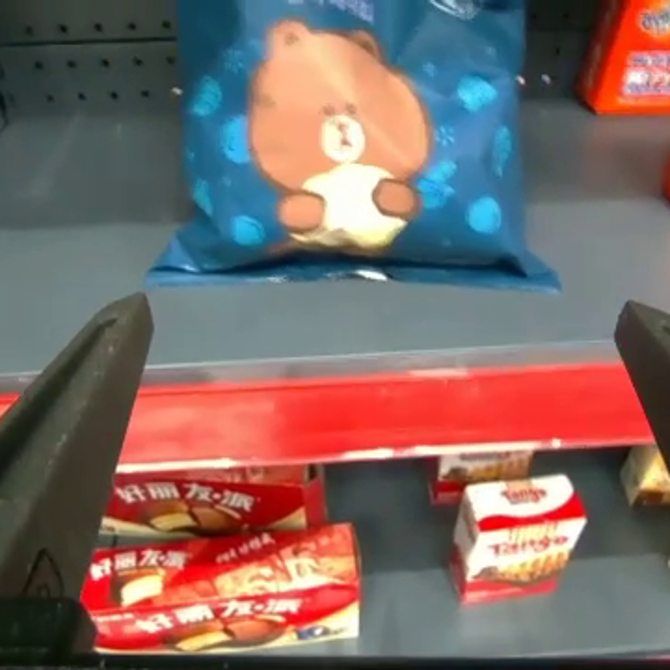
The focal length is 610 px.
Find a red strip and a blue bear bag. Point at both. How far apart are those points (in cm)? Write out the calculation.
Red strip: pixel (308, 419), depth ≈ 26.9 cm
Blue bear bag: pixel (354, 157), depth ≈ 26.3 cm
Difference across the image ≈ 11.5 cm
Depth difference = 26.9 − 26.3 = 0.6 cm
Distance = √(difference across the image² + depth difference²) = √(11.5² + 0.6²) = 11.5 cm
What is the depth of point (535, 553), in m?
0.535
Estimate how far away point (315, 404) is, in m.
0.267
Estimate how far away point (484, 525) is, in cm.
50.7
